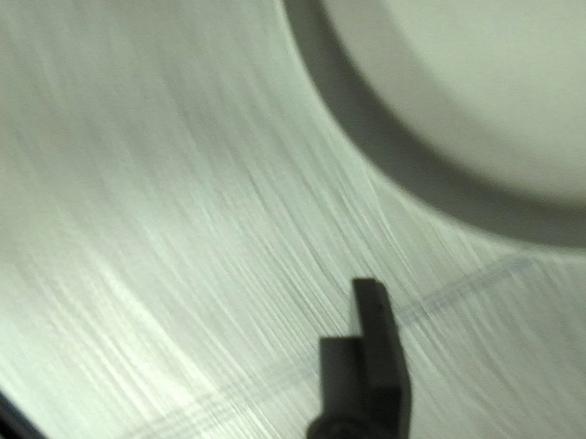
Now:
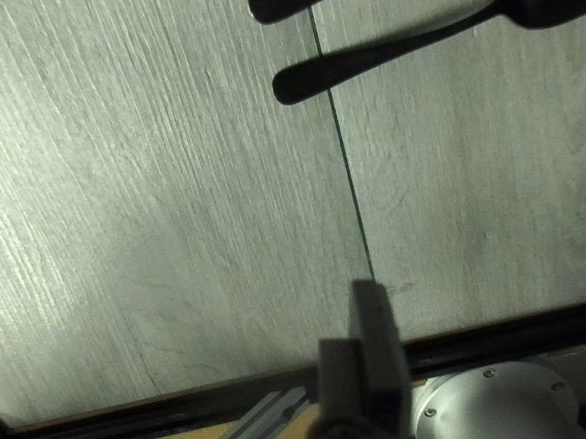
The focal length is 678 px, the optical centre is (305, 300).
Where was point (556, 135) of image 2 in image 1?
out of view
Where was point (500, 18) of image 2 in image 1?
out of view
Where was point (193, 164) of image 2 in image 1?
out of view
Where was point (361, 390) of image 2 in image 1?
on the gripper
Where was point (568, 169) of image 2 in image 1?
out of view
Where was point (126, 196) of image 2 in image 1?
out of view
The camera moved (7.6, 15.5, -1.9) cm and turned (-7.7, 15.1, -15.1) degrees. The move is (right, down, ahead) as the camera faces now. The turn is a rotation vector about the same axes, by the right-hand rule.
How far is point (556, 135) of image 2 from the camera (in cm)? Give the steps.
Same point in image 1: out of view, so can't triangulate
Depth ≈ 40.8 cm
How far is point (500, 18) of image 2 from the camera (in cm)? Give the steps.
Same point in image 1: out of view, so can't triangulate
Depth ≈ 36.9 cm
